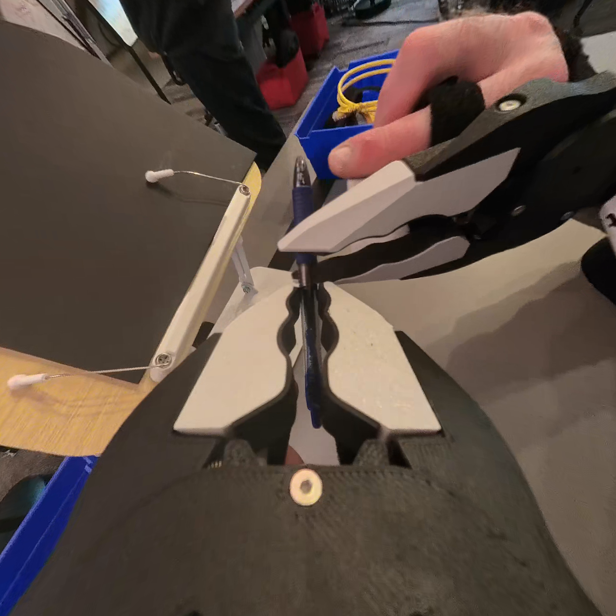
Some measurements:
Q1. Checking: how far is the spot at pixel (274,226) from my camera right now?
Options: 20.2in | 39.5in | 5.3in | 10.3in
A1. 20.2in

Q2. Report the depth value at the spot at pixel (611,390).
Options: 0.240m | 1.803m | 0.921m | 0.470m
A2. 0.240m

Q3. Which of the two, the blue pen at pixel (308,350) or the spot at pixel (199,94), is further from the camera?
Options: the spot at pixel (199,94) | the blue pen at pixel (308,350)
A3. the spot at pixel (199,94)

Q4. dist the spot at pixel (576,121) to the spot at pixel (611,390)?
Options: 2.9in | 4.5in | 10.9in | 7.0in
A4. 10.9in

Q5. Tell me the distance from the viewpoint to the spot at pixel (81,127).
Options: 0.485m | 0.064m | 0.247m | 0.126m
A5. 0.247m

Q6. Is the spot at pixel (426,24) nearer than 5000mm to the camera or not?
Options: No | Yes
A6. Yes

